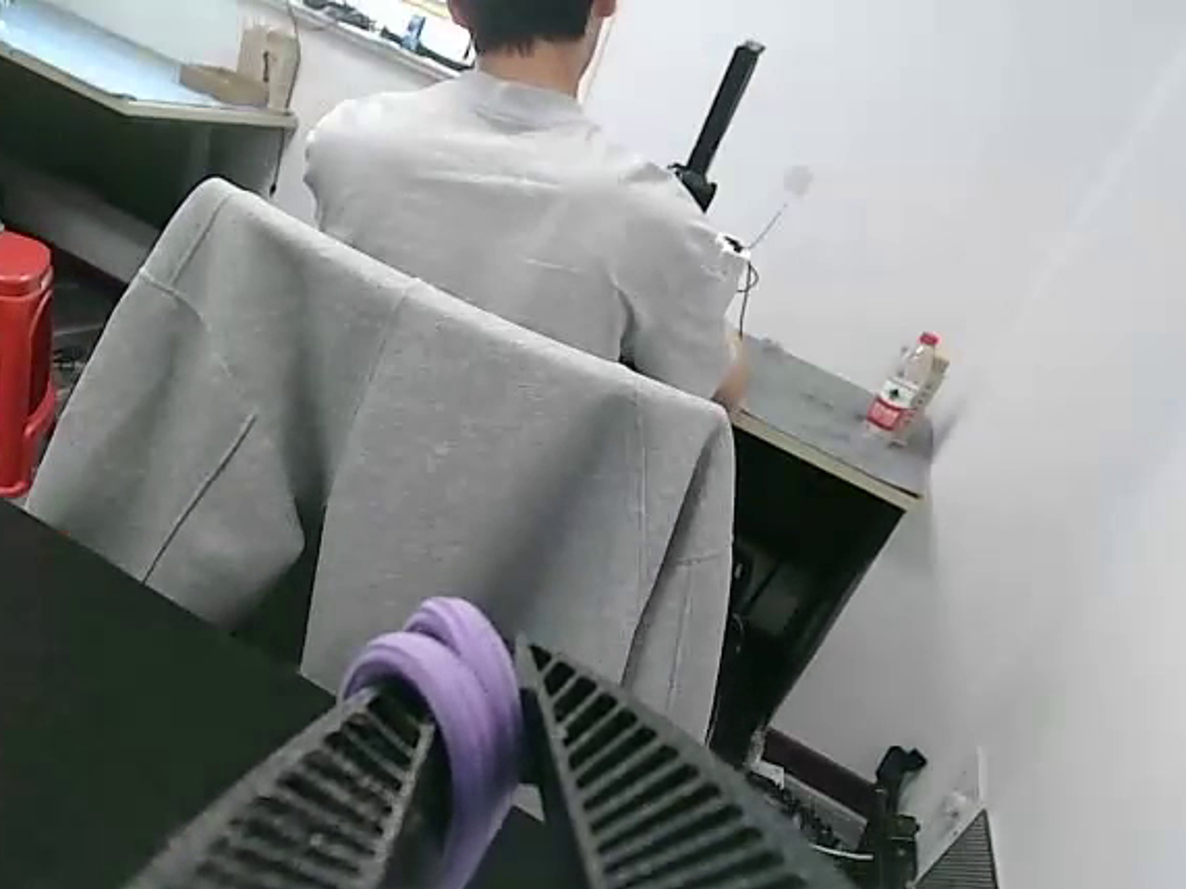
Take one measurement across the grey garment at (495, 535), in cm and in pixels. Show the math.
Actual size ≈ 56.3 cm
Opposite edges: (96, 354), (721, 638)
Size in pixels = √((721 − 96)² + (638 − 354)²) = 686 px
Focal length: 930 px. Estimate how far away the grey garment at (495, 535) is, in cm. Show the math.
Distance from the camera = focal length × actual size ÷ size in pixels = 930 × 56.3 ÷ 686 = 76.3 cm
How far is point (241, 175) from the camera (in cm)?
229.4
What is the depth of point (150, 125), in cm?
218.8
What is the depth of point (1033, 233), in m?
1.650
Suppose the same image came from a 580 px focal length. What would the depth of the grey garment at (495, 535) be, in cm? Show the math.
Distance from the camera = focal length × actual size ÷ size in pixels = 580 × 56.3 ÷ 686 = 47.6 cm
